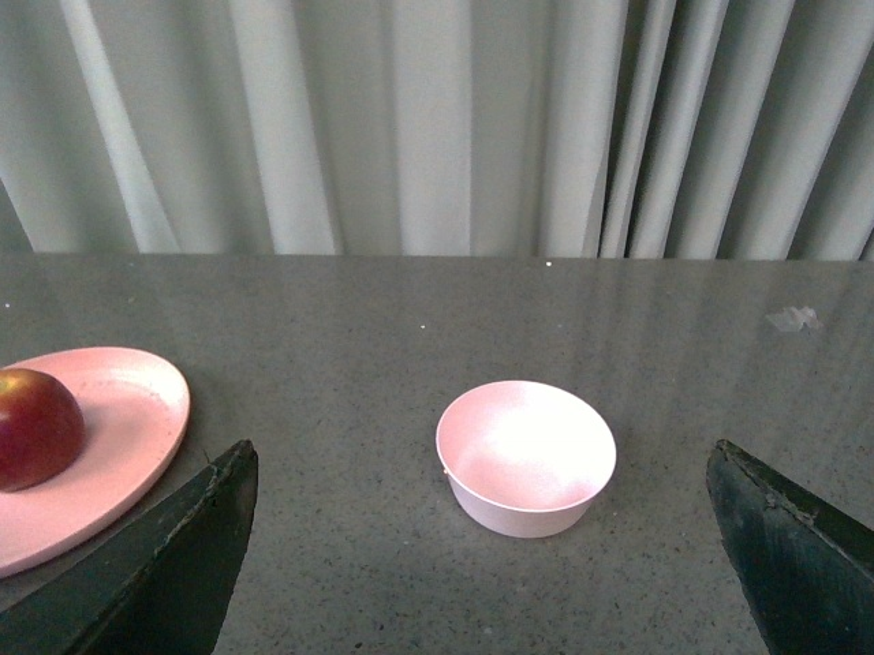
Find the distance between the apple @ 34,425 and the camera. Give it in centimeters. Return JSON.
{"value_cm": 37.3}

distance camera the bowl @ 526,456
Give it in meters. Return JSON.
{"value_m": 0.426}

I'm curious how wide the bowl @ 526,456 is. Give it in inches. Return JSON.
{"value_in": 4.9}

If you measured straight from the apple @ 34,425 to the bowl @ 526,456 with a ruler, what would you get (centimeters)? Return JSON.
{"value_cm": 35.4}

